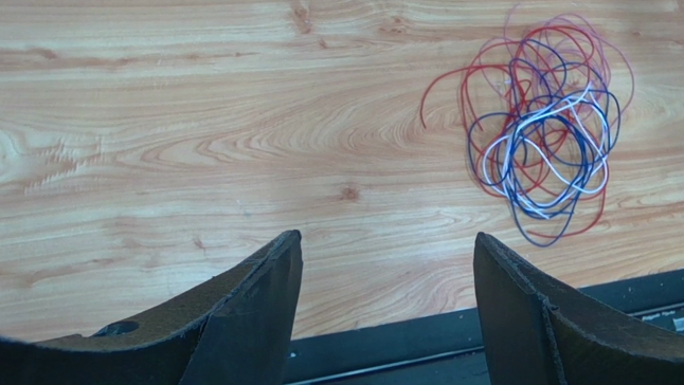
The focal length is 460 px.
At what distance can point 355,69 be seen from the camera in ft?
1.40

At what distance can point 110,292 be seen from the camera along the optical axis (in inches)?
14.75

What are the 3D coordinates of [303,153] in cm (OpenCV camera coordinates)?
(-3.3, -3.4, 40.9)

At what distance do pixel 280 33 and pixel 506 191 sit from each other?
25.7 centimetres

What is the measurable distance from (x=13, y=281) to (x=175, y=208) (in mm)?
124

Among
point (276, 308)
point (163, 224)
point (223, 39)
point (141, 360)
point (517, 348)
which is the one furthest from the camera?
point (223, 39)

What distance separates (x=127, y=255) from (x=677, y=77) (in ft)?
1.90

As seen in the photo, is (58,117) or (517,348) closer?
(517,348)

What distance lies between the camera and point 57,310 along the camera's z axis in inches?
14.53

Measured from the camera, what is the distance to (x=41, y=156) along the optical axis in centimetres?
38.4

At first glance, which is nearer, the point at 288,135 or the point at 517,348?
the point at 517,348

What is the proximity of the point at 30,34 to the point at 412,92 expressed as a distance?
1.063ft

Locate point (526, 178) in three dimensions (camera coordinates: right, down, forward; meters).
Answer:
(0.181, -0.014, 0.431)

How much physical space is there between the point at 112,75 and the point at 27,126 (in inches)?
2.94

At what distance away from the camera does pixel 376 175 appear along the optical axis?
0.41 metres

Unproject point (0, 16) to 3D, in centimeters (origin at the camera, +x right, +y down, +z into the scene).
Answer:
(-27.4, -14.3, 39.7)

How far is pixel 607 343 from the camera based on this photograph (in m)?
0.06

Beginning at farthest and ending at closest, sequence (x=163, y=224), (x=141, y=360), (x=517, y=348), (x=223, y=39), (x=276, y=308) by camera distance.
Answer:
(x=223, y=39), (x=163, y=224), (x=276, y=308), (x=517, y=348), (x=141, y=360)

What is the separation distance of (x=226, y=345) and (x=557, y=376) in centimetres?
5.7

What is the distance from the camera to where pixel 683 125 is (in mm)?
462

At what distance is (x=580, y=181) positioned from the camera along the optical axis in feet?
1.43

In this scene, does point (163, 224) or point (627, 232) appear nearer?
point (163, 224)

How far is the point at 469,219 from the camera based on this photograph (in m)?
0.42
